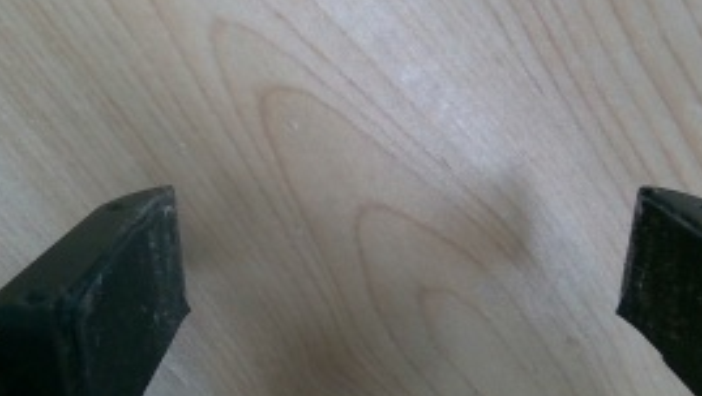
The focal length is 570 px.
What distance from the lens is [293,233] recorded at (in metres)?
0.113

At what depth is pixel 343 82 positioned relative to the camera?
111 millimetres

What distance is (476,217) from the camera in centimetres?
11.6

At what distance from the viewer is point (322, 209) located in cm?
11.3

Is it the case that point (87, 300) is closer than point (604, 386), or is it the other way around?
point (87, 300)

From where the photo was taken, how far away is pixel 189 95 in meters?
0.108

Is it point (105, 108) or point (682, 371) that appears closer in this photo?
point (682, 371)

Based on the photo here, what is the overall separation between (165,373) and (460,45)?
0.287 feet

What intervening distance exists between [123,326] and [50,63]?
5.9cm

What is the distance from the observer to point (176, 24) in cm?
10.7

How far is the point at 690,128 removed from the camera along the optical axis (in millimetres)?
119

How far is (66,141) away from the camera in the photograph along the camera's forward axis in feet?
0.351

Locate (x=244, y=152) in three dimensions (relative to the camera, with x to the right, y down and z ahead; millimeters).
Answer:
(-21, -9, 110)

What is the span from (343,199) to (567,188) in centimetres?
4.7

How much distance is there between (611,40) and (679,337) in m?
0.064

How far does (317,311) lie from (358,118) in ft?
0.130

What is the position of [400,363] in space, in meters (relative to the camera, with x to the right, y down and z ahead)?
(0.010, 0.034, 0.117)

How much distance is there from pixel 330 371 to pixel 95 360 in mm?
60

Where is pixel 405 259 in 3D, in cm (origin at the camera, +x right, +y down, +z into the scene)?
(1.1, 1.3, 11.6)

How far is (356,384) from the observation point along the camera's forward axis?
0.383 ft
